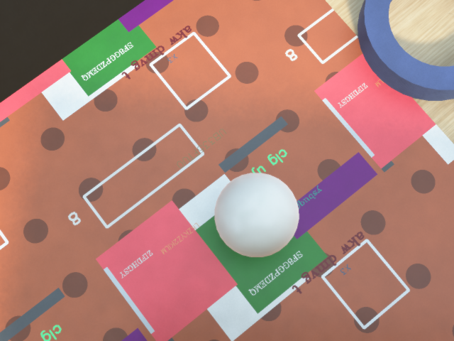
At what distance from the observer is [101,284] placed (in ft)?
1.438

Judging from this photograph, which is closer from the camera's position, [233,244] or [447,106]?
[233,244]

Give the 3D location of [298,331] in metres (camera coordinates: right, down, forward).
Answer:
(0.049, 0.111, 0.432)

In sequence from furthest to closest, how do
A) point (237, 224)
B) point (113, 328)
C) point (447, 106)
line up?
point (447, 106), point (113, 328), point (237, 224)

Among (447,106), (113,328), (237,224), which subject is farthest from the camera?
(447,106)

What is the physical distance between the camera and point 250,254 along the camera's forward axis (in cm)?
40.9

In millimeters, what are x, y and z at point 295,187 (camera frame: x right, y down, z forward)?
(50, 12, 453)

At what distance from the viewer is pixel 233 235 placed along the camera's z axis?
400mm

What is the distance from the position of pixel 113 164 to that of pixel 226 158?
8.3 cm

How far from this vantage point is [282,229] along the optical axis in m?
0.398

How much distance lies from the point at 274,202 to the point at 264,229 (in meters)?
0.019

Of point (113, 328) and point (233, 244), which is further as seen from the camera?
point (113, 328)

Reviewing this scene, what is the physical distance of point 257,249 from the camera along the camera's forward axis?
40.2 centimetres

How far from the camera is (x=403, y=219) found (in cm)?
44.9

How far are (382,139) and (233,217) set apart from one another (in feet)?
0.454

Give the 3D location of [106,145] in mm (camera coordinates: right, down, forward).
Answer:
(-89, -19, 460)

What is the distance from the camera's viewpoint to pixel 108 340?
1.412 feet

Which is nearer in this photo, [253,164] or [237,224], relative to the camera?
[237,224]

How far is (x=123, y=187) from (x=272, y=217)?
0.121 meters

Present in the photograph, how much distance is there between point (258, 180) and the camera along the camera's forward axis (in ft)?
1.327

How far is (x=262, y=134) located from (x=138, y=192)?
100 millimetres

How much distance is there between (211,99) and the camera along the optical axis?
0.468m

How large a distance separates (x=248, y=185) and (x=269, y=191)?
1.4cm
